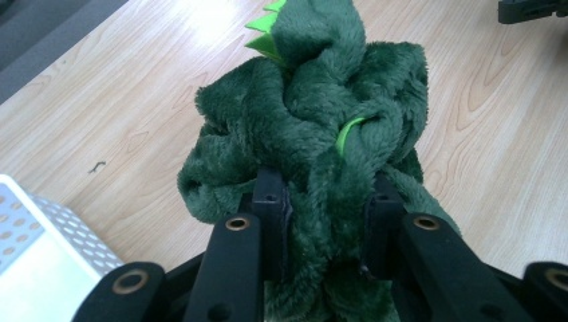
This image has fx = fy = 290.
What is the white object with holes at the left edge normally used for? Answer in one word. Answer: Storage
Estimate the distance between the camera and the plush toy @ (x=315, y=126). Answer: 0.079 m
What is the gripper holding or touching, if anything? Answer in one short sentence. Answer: The gripper is holding a fuzzy dark green plush item with bright green spikes.
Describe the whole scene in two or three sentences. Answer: A black two-fingered gripper holds a bunched-up, dark green plush item with bright green spikes over a light wood-grain surface. Part of a white container with holes is visible at the lower left, and a dark object pokes in at the top right. A small dark squiggly mark or scrap is on the surface to the left.
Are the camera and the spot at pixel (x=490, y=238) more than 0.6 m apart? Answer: no
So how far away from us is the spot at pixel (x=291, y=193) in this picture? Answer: 0.083 m
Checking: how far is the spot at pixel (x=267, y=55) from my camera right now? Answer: 0.096 m
